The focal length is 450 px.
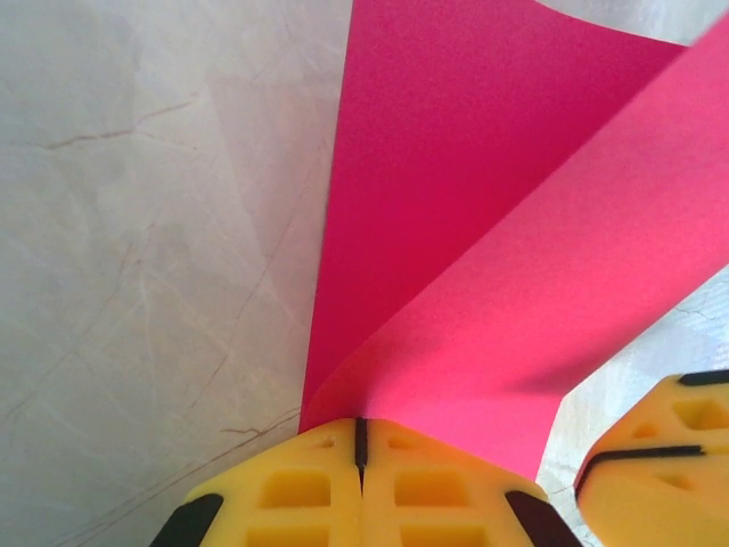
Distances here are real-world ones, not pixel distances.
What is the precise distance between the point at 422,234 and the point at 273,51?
0.135 feet

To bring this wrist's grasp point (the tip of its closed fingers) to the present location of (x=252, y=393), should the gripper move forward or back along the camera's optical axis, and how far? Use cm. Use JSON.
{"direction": "back", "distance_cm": 1.7}

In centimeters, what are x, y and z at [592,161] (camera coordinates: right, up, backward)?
(5.5, 2.7, -10.3)

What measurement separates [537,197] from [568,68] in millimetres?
27

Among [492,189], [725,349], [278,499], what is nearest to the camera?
[278,499]

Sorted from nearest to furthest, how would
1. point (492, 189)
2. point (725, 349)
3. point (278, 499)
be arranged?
point (278, 499) < point (492, 189) < point (725, 349)

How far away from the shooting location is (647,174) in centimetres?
11.3

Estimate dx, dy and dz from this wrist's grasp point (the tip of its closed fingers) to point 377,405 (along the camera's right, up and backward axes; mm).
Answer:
(3, 8, 0)

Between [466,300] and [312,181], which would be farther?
[466,300]

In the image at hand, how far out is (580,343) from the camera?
0.137 m

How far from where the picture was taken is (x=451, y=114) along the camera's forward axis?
81mm

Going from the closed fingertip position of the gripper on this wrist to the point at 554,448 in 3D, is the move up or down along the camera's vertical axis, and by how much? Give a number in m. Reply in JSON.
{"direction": "down", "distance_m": 0.027}

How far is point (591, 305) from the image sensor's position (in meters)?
0.129

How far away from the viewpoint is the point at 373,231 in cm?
8.0

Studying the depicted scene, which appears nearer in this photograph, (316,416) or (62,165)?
(62,165)

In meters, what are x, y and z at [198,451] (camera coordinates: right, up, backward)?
(-0.026, -0.029, -0.073)

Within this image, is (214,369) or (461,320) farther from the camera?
(461,320)

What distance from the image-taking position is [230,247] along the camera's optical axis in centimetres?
6.6

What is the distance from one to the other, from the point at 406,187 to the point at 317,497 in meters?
0.054

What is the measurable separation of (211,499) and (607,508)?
0.268ft

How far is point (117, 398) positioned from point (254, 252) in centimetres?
2.8

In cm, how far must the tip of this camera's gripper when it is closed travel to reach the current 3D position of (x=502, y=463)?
6.5

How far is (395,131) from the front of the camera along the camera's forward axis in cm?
7.6

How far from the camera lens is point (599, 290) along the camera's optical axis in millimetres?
127

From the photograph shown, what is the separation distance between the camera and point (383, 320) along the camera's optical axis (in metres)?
0.087

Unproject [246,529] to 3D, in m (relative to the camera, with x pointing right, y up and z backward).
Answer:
(-0.014, -0.032, -0.057)
